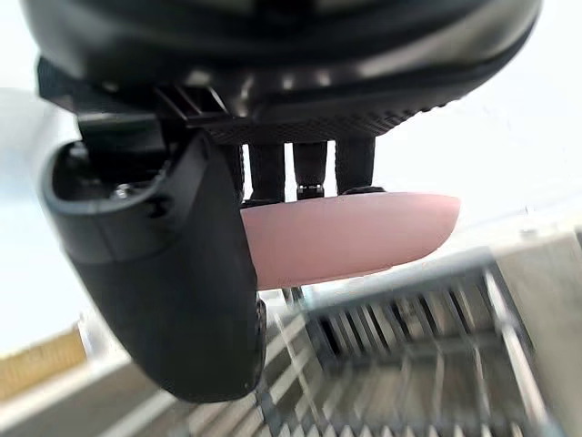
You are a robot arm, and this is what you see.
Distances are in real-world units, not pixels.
Please estimate how far the point at (514, 187) lies from the point at (537, 349).
7.9 inches

Determine whether the pink dish at pixel (364, 232) is located at a distance greater than 5.8 inches from the camera. Write 'not visible' for anything that's not in the picture.
no

From the camera, how far is the point at (102, 289)?
1.9 inches

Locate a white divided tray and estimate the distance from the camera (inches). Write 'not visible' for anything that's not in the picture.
not visible

